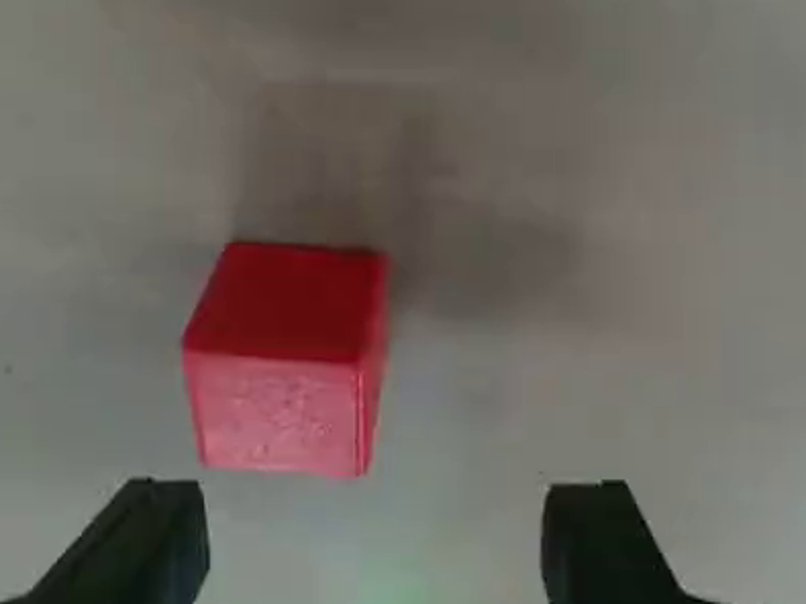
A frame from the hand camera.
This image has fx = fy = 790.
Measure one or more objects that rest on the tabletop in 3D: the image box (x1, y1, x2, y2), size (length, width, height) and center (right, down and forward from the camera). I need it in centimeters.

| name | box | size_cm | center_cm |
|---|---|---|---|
| red cube | [182, 243, 388, 477] | [5.0, 4.3, 5.1] | [-3.0, 1.3, 23.3] |

